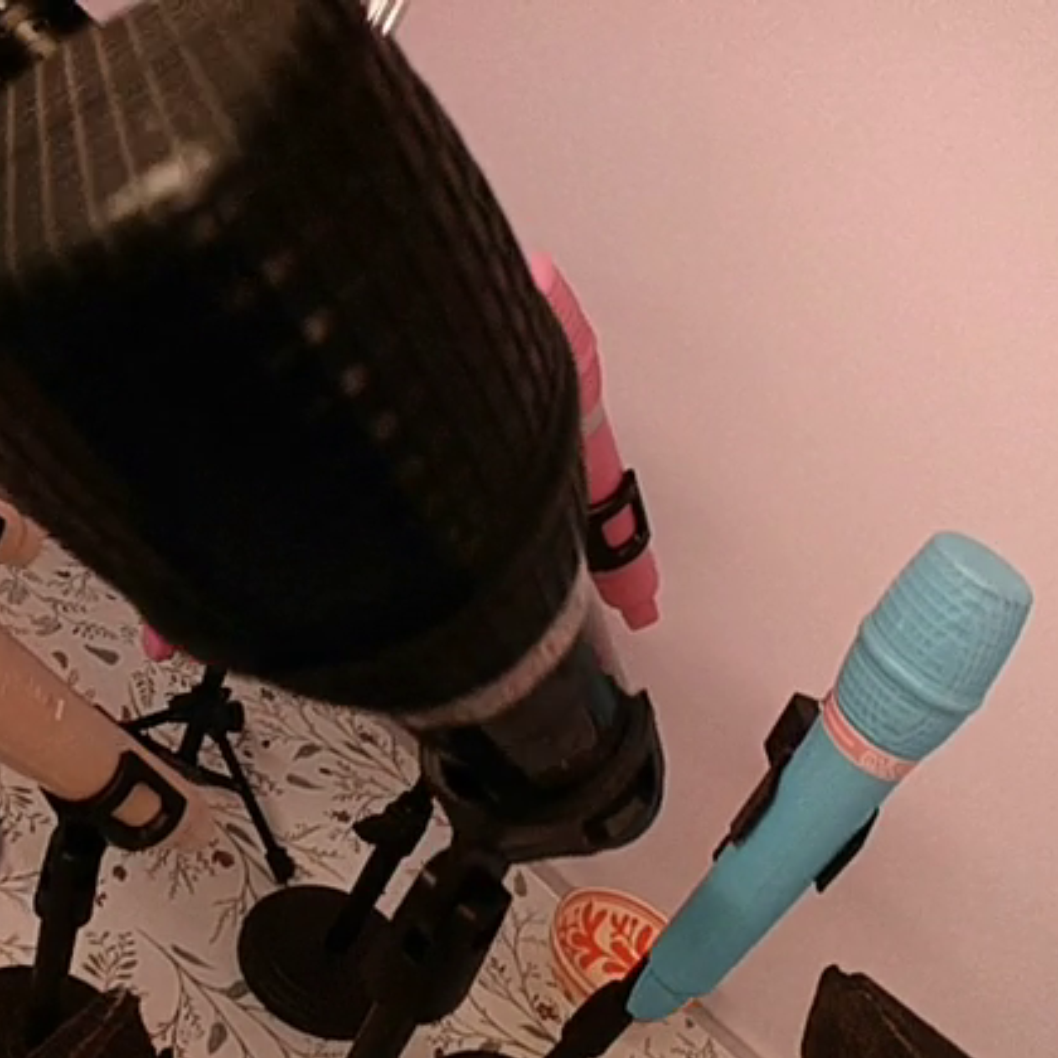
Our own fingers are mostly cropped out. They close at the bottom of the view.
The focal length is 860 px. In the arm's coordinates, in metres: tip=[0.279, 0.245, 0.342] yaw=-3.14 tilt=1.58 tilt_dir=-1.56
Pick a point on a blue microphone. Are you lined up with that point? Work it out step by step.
Blue microphone: at (928, 656)
Going straight down, the gripper lands: below the picture
Error right in the picture ≈ 0.119 m
Error up in the picture ≈ 0.125 m
Picture right, in the arm's axes = (cos(yaw), sin(yaw)) = (cos(-3.14), sin(-3.14)) = (-1.000, -0.002)
Picture up, in the arm's axes = (-sin(yaw), cos(yaw)) = (0.002, -1.000)
Move = error right · picture right + error up · picture up = 0.119 · (-1.000, -0.002) + 0.125 · (0.002, -1.000) = (-0.119, -0.125) m
Goal = tip + move = (0.279, 0.245) + (-0.119, -0.125) = (0.160, 0.120) m
Length of the move = √((-0.119)² + (-0.125)²) = 0.173 m
Lined up (within 0.02 m)? 0.173 ≥ 0.02, so no
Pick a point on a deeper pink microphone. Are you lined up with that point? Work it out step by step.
Deeper pink microphone: at (625, 573)
Going straight down, the gripper lands: below the picture
Error right in the picture ≈ 0.086 m
Error up in the picture ≈ 0.294 m
Picture right, in the arm's axes = (cos(yaw), sin(yaw)) = (cos(-3.14), sin(-3.14)) = (-1.000, -0.002)
Picture up, in the arm's axes = (-sin(yaw), cos(yaw)) = (0.002, -1.000)
Move = error right · picture right + error up · picture up = 0.086 · (-1.000, -0.002) + 0.294 · (0.002, -1.000) = (-0.085, -0.294) m
Goal = tip + move = (0.279, 0.245) + (-0.085, -0.294) = (0.194, -0.049) m
Length of the move = √((-0.085)² + (-0.294)²) = 0.306 m
Lined up (within 0.02 m)? 0.306 ≥ 0.02, so no
